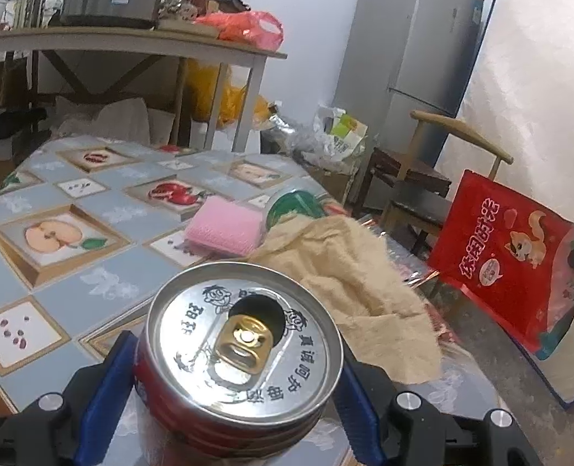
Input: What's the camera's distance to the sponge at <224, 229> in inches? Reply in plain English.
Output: It's 14.7 inches away.
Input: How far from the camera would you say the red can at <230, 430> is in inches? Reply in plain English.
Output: About 2.9 inches from the camera.
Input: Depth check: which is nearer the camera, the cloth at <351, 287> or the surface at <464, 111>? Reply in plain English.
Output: The cloth at <351, 287>, I think.
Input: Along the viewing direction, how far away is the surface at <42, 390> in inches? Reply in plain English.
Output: 6.5 inches or so.
